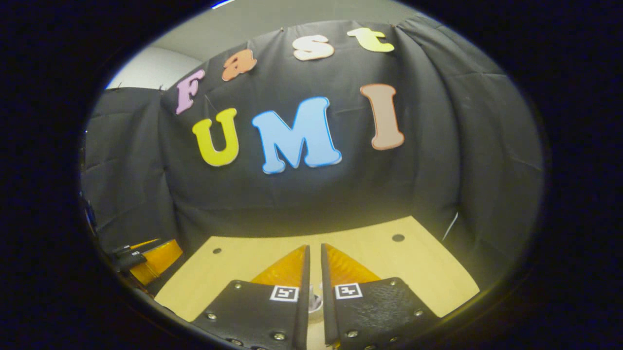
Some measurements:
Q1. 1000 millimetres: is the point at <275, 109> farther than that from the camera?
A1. No

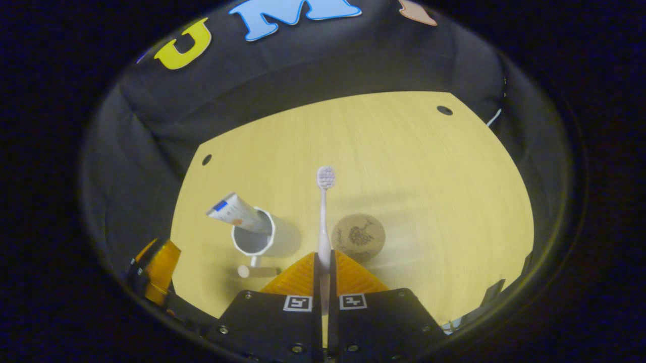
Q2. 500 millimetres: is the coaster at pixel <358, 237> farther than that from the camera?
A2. No

